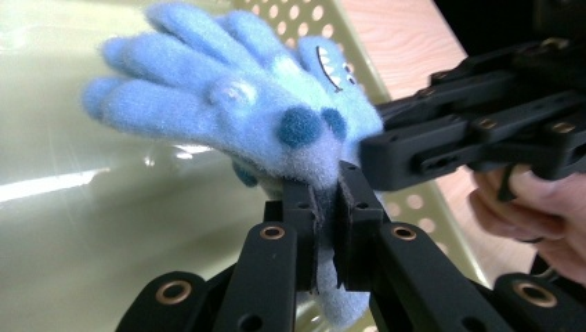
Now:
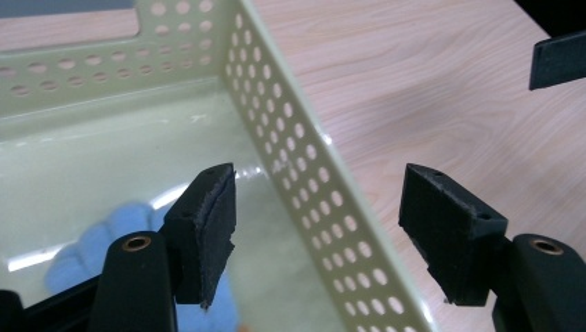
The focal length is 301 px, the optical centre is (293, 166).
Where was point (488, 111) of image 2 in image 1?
hidden
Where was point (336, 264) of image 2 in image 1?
hidden
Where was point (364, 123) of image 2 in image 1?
hidden
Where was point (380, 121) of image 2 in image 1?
hidden
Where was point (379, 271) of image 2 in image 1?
hidden
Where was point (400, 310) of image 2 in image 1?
[419, 207]
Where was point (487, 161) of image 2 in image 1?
hidden
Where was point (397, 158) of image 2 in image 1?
hidden
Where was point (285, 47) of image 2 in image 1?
out of view
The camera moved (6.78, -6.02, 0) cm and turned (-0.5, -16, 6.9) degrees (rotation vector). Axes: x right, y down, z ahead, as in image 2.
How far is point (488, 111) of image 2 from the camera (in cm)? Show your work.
In image 1: hidden, so can't triangulate
Depth by eye ~ 34.5 cm
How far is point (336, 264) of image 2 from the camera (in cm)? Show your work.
In image 1: hidden, so can't triangulate
Depth by eye ~ 18.6 cm
